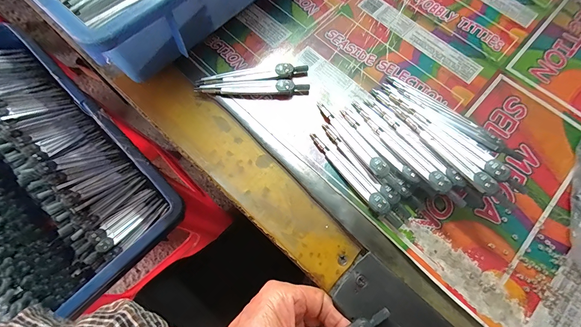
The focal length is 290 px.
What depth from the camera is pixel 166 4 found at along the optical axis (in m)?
0.231

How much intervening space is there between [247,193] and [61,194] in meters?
0.262

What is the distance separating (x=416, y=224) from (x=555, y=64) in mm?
252

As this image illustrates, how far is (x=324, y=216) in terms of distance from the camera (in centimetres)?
25.2

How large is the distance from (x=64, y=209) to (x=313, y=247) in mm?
306

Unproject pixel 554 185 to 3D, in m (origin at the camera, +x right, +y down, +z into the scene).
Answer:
(0.246, 0.021, 0.267)

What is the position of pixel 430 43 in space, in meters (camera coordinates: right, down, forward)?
(0.156, -0.134, 0.321)

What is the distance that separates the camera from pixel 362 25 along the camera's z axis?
32.8 cm

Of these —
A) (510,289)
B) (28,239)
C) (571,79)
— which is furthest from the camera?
(28,239)

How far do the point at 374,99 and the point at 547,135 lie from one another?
173 millimetres

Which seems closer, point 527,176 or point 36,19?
point 527,176

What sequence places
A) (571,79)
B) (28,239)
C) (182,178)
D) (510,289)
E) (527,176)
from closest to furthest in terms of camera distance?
(510,289)
(527,176)
(571,79)
(28,239)
(182,178)

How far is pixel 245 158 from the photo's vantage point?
10.55 inches

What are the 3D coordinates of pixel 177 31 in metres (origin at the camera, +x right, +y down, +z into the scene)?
(-0.105, -0.122, 0.266)

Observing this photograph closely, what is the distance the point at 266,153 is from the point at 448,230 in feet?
0.574

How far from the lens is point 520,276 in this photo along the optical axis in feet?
0.778

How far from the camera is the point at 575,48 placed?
1.061 ft

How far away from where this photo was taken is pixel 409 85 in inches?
11.79

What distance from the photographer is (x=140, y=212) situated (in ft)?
1.245

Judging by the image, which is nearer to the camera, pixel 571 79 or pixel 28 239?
pixel 571 79

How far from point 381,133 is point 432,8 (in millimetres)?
194

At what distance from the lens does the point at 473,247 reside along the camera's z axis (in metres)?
0.245

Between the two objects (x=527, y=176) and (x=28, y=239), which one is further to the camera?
(x=28, y=239)
